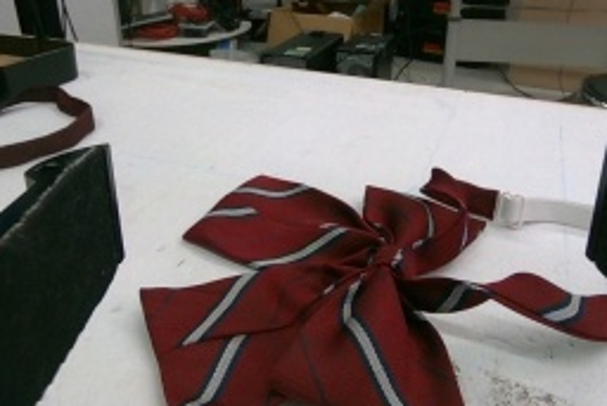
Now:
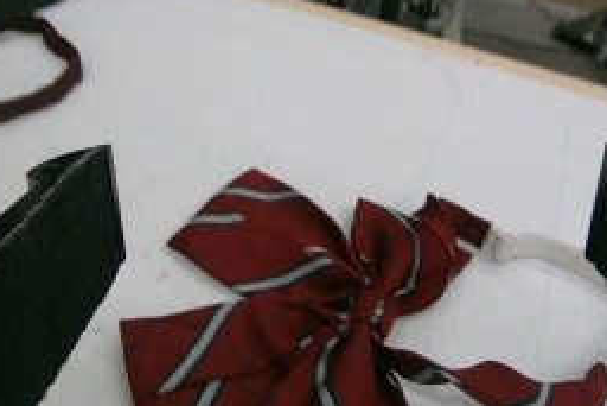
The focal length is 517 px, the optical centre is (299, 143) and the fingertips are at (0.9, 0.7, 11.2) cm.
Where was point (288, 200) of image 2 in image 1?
[298, 194]
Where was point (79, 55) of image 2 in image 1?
[91, 109]
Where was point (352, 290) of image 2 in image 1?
[369, 250]
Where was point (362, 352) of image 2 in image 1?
[386, 288]
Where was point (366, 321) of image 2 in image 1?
[386, 266]
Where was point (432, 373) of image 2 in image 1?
[461, 292]
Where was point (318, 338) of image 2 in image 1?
[341, 285]
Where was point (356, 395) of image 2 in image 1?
[385, 319]
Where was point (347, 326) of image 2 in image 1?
[368, 272]
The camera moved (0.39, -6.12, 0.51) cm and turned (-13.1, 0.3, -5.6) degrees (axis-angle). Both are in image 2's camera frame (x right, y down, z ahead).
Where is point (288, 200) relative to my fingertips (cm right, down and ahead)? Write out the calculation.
In image 1: (298, 194)
Lens distortion: small
With the camera's turn undone = (298, 194) rotated by (13.1, -0.3, 5.6) degrees = (296, 75)
Disparity in y = 75 − 200 = -125 px
Pixels from centre = 75 − 143 = -68 px
Depth = (focal length × move down − pixels from centre × move ahead) / disparity = (517 × (-6.12) − (-68) × 0.51) / (-125) = (-3164.04 − (-34.68)) / (-125) = -3129.36 / (-125) = 25.0 cm
Right of the camera = (x − centre x) × depth / focal length = (288 − 299) × 25.0 / 517 = -0.5 cm
Down from the camera = (y − centre y) × depth / focal length = (200 − 143) × 25.0 / 517 = 2.8 cm
From the fingertips = (right, down, depth) − fingertips = (-0.5, 2.8, 25.0) − (0.9, 0.7, 11.2) = (-1.4, 2.1, 13.8) cm
Between the fingers? no
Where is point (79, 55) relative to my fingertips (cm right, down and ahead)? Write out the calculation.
In image 1: (91, 109)
Lens distortion: small
With the camera's turn undone = (91, 109) rotated by (13.1, -0.3, 5.6) degrees = (88, -36)
Disparity in y = -36 − 55 = -91 px
Pixels from centre = -36 − 143 = -179 px
Depth = (focal length × move down − pixels from centre × move ahead) / disparity = (517 × (-6.12) − (-179) × 0.51) / (-91) = (-3164.04 − (-91.29)) / (-91) = -3072.75 / (-91) = 33.8 cm
Right of the camera = (x − centre x) × depth / focal length = (79 − 299) × 33.8 / 517 = -14.4 cm
Down from the camera = (y − centre y) × depth / focal length = (55 − 143) × 33.8 / 517 = -5.8 cm
From the fingertips = (right, down, depth) − fingertips = (-14.4, -5.8, 33.8) − (0.9, 0.7, 11.2) = (-15.3, -6.5, 22.6) cm
Between the fingers? no
